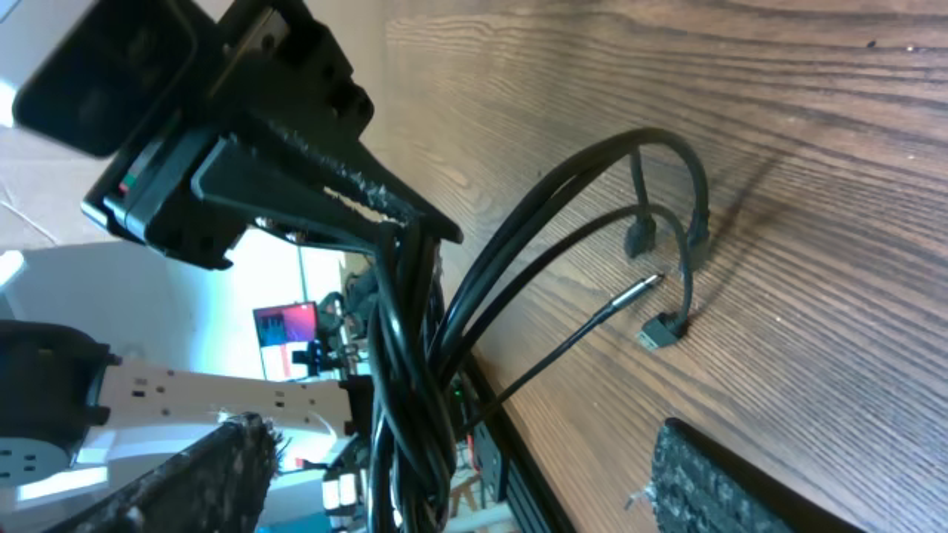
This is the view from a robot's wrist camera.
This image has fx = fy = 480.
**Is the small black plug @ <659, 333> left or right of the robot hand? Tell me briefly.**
Right for the small black plug @ <659, 333>.

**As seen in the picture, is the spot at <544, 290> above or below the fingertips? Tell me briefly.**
In the picture, the spot at <544, 290> is above the fingertips.

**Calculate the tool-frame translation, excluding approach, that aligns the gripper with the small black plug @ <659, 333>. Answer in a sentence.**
To center the small black plug @ <659, 333> on the tool axis, the gripper moves 9.9 centimetres right and 6.8 centimetres down.

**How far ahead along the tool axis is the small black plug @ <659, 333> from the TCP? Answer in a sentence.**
The small black plug @ <659, 333> is 14.4 centimetres ahead.

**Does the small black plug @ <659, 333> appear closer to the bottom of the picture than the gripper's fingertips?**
No.

